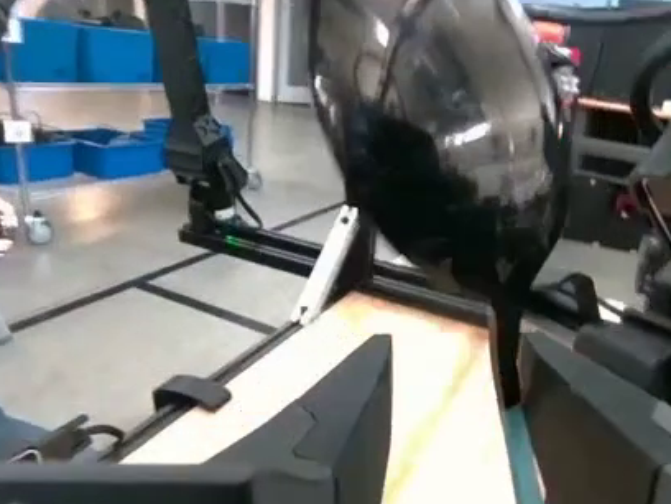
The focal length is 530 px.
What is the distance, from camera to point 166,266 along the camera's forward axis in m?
2.646

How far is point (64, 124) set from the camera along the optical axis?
127.97 inches

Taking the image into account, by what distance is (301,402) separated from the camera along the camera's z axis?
7.3 centimetres

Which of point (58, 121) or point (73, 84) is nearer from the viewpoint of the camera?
point (73, 84)

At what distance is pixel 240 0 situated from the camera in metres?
4.129

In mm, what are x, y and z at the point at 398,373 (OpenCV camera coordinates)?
(60, 113, 488)

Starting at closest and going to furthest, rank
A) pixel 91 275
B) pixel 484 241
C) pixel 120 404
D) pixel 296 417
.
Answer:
pixel 296 417 < pixel 484 241 < pixel 120 404 < pixel 91 275

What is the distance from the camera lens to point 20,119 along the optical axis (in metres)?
2.805

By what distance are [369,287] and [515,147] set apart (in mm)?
563

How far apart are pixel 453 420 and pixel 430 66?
0.391 metres

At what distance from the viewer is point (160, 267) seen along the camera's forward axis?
2.622m

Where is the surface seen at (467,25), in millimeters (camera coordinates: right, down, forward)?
(21, -35, 80)

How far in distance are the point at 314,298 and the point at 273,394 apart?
155 millimetres

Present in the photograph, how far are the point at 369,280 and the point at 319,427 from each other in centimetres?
58.3

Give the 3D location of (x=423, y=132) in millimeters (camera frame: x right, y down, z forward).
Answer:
(14, -19, 82)

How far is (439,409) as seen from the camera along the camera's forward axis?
437 mm

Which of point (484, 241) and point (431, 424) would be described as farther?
point (431, 424)

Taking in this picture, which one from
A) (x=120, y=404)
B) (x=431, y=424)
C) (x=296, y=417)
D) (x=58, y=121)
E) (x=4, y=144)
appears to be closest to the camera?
(x=296, y=417)

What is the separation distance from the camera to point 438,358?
51.4 centimetres

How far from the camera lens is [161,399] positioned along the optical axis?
0.445m

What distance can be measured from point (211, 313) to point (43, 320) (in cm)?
59.1

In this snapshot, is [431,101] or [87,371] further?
[87,371]

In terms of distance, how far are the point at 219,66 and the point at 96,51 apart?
0.869 metres
